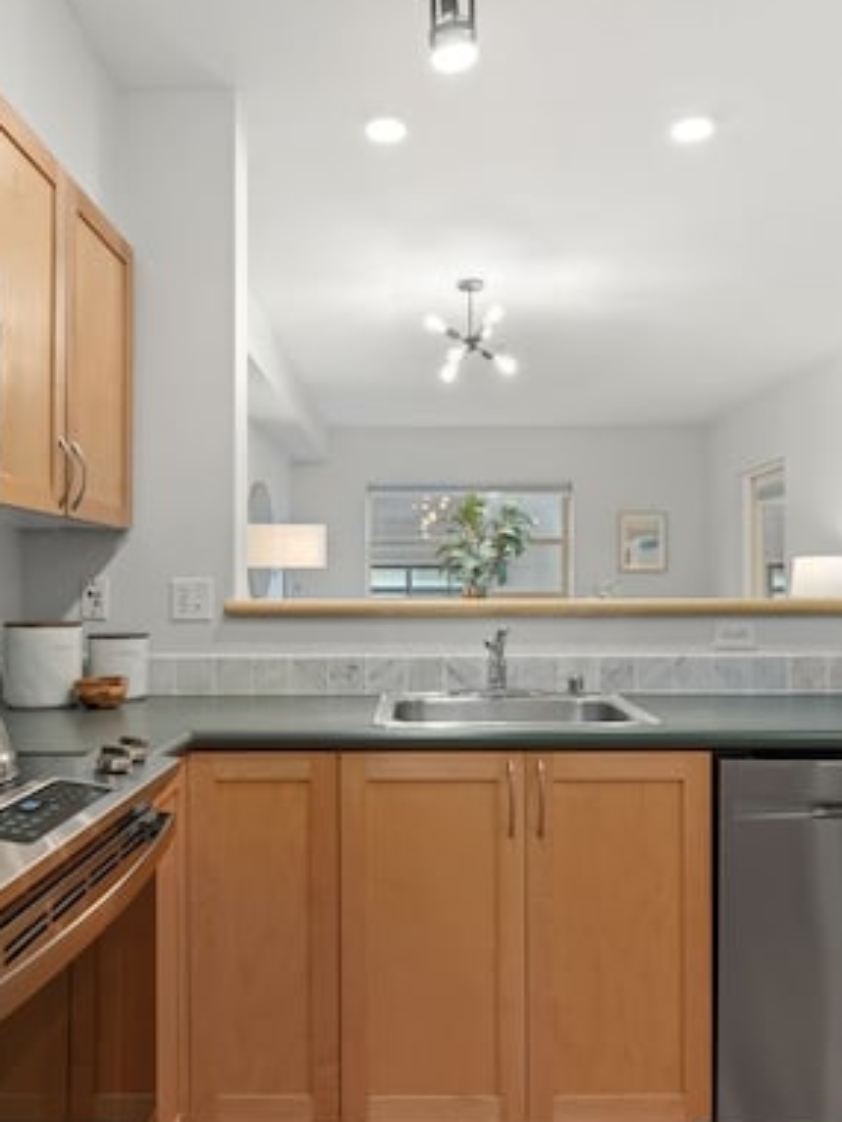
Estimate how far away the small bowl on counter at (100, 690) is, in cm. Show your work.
Endpoints: (71, 692), (128, 692)
True size ≈ 13.0 cm
Size in pixels = 128 − 71 = 57 px
Focal length ≈ 990 px
Depth = focal length × true size / size in pixels = 990 × 13.0 / 57 = 225.8 cm
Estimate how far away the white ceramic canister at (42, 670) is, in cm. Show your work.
Endpoints: (42, 622), (42, 709)
True size ≈ 19.8 cm
Size in pixels = 709 − 622 = 87 px
Depth = focal length × true size / size in pixels = 990 × 19.8 / 87 = 225.3 cm
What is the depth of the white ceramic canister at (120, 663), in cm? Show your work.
Endpoints: (128, 632), (128, 699)
True size ≈ 16.3 cm
Size in pixels = 699 − 632 = 67 px
Depth = focal length × true size / size in pixels = 990 × 16.3 / 67 = 240.9 cm
